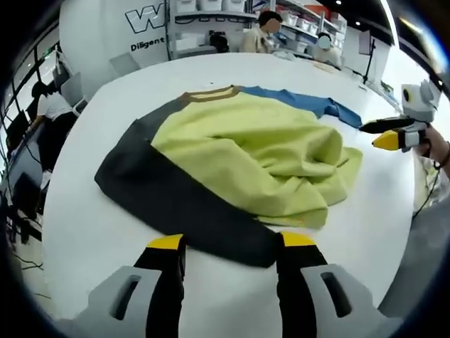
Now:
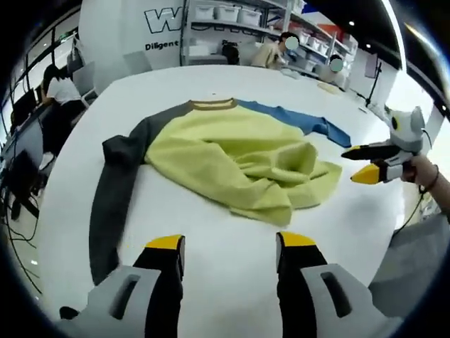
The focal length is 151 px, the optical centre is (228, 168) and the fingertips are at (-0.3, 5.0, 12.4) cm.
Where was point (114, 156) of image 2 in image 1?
[113, 167]
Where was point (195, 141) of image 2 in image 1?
[200, 139]
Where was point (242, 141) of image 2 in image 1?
[255, 133]
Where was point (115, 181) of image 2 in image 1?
[118, 195]
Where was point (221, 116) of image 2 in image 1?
[224, 106]
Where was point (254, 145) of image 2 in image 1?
[270, 137]
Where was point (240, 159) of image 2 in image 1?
[260, 156]
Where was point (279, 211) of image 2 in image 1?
[314, 214]
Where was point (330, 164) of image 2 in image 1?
[349, 149]
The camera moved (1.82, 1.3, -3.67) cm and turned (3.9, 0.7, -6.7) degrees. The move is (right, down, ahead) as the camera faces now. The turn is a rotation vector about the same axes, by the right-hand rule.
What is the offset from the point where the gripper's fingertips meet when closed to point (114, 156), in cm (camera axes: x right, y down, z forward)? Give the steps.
In image 1: (113, 167)
Lens distortion: too large to triangulate
Depth by eye ≈ 18.7 cm
Right of the camera ≈ -18.0 cm
Down from the camera ≈ -1.8 cm
From the fingertips = (right, down, depth) − fingertips = (-18.0, -1.8, 18.7) − (-0.3, 5.0, 12.4) = (-17.7, -6.8, 6.3) cm
Between the fingers? no
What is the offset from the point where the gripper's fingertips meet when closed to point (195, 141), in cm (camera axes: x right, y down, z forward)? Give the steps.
In image 1: (200, 139)
Lens distortion: small
Without the rotation = (200, 139) rotated by (-3.9, -0.7, 6.7) degrees = (201, 146)
Disparity in x = 201 − 195 = 6 px, too small to triangulate
Depth by eye ≈ 22.5 cm
Right of the camera ≈ -5.2 cm
Down from the camera ≈ -4.0 cm
From the fingertips = (right, down, depth) − fingertips = (-5.2, -4.0, 22.5) − (-0.3, 5.0, 12.4) = (-4.9, -9.0, 10.1) cm
Between the fingers? no
